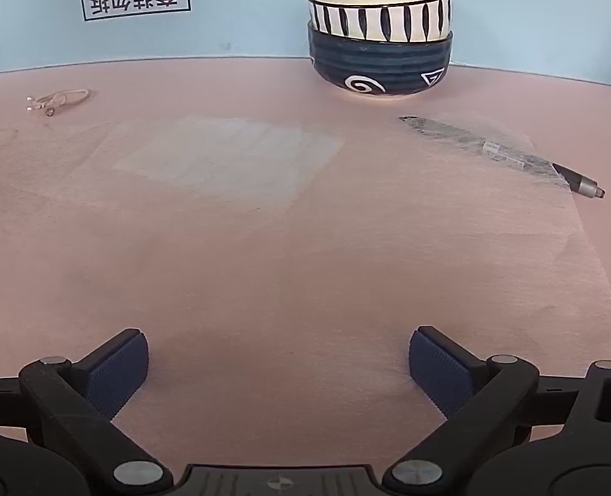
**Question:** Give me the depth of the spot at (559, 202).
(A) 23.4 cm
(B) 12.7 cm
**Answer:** A

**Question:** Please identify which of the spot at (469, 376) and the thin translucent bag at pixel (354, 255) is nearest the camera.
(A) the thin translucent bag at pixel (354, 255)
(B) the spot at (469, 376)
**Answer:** B

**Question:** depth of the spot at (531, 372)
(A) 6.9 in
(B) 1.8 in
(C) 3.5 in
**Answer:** C

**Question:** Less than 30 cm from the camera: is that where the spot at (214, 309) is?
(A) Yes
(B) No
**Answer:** A

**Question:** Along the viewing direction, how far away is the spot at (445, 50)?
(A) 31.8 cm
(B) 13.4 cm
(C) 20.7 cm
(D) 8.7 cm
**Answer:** A

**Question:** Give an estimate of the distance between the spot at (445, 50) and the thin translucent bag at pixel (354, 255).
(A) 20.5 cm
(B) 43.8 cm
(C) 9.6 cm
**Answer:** A

